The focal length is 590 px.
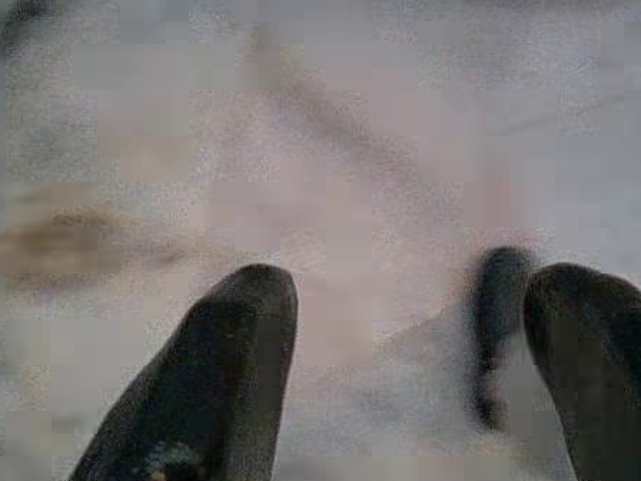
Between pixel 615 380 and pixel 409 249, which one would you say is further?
pixel 409 249

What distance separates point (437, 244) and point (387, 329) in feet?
0.35

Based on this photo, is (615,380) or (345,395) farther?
(345,395)

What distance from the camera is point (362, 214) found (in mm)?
629

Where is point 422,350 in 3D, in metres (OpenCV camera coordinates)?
(0.109, 0.117, 0.615)

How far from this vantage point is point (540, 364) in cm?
9.9

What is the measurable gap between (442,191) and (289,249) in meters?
0.18

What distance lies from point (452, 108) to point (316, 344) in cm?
29.3

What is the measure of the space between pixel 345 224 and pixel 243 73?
0.20m

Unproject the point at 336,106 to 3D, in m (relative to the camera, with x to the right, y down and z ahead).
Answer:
(0.019, -0.145, 0.638)

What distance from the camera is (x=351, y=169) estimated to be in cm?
63.3

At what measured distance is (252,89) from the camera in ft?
2.16

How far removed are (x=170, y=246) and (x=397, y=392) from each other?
0.30m

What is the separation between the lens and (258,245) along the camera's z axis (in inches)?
25.51

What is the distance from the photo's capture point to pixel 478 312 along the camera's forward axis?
59.9cm

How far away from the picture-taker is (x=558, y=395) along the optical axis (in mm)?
91

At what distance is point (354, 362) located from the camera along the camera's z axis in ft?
2.06

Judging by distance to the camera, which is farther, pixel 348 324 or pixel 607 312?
pixel 348 324

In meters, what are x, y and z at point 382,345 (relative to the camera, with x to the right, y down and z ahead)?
(0.067, 0.113, 0.622)

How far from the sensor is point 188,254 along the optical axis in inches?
26.13

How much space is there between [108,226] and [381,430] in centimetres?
38.8
